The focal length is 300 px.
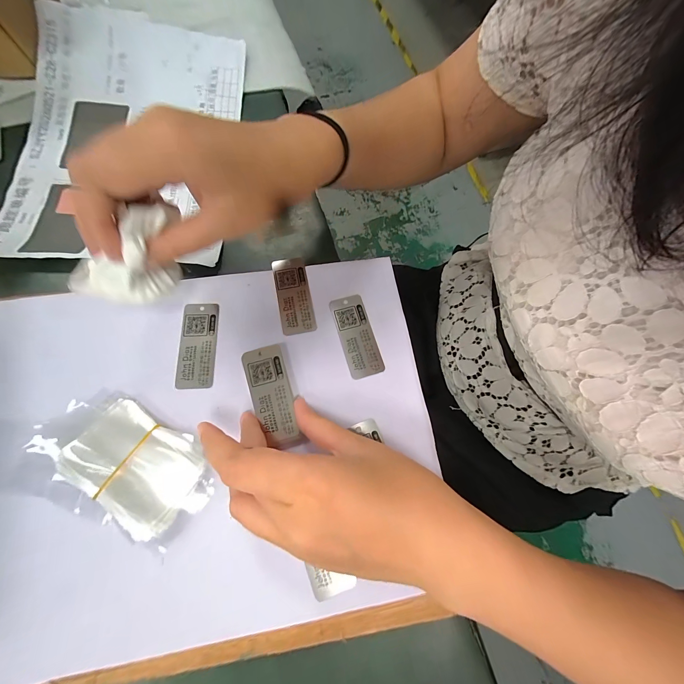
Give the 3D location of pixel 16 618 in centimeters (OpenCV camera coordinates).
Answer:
(-20.4, 17.4, 18.6)

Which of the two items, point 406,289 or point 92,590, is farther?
point 406,289

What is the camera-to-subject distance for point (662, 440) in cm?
15.4

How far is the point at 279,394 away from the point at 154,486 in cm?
9.7

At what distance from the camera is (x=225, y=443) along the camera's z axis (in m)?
0.156

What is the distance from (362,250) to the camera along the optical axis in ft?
3.764

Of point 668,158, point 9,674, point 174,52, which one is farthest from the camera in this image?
point 174,52

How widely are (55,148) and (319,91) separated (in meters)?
1.416

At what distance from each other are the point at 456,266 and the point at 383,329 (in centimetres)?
21.4

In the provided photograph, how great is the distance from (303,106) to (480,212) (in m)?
1.002

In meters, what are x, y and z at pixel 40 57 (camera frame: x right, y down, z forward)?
(-0.309, -0.292, 0.304)

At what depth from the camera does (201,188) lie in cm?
15.9

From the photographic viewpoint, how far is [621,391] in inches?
6.57

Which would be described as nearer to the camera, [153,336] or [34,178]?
[153,336]

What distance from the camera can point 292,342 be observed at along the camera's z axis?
23.9 cm

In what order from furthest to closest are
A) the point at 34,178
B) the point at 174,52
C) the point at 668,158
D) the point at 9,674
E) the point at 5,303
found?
1. the point at 174,52
2. the point at 34,178
3. the point at 5,303
4. the point at 9,674
5. the point at 668,158

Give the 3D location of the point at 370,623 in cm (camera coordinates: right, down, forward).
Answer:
(1.8, 17.8, 18.7)

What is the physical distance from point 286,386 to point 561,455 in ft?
0.956

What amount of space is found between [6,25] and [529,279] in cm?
51.9

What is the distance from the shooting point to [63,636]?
181 millimetres

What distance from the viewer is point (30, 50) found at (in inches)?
11.75

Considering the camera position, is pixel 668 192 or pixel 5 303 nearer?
pixel 668 192

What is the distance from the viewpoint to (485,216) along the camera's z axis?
1167mm
